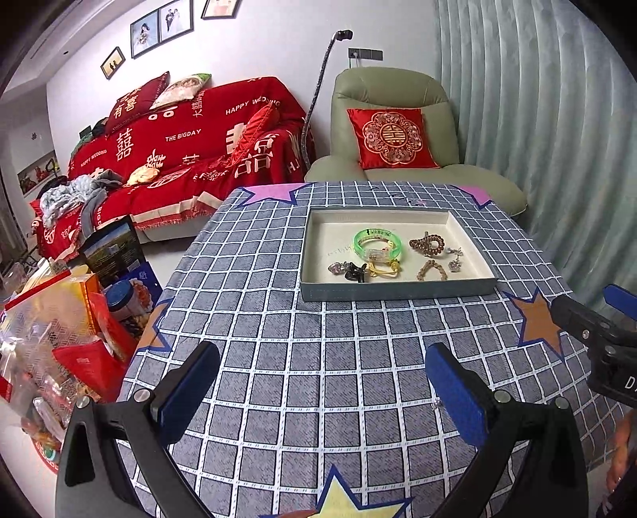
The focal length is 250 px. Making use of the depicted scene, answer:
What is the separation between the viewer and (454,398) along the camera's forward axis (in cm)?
7.4

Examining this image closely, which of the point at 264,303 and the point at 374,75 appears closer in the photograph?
the point at 264,303

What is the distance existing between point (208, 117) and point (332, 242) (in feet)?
5.160

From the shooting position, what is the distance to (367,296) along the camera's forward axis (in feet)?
1.040

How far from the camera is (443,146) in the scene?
1143 millimetres

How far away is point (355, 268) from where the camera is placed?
14.13 inches

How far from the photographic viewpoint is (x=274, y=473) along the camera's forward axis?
16.7 centimetres

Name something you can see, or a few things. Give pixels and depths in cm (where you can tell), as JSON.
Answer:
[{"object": "red-covered sofa", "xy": [179, 140], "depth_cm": 136.6}, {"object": "braided bracelet", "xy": [432, 270]}, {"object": "green bangle", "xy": [378, 243]}, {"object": "brown coil hair tie", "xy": [427, 243]}, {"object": "shallow grey-green tray", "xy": [398, 294], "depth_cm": 31.4}]

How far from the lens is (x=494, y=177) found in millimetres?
869

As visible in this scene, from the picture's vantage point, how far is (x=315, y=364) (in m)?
0.258

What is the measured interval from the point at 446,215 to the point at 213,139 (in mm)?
1569

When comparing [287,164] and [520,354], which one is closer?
[520,354]

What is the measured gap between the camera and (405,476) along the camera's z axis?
6.17 inches

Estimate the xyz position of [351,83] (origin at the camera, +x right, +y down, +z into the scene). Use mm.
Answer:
(176, -1095, 1103)

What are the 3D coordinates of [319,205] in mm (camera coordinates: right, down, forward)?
(-5, -150, 538)

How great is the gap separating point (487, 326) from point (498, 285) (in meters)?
0.097

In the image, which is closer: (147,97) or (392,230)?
(392,230)

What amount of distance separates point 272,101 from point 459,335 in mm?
1656
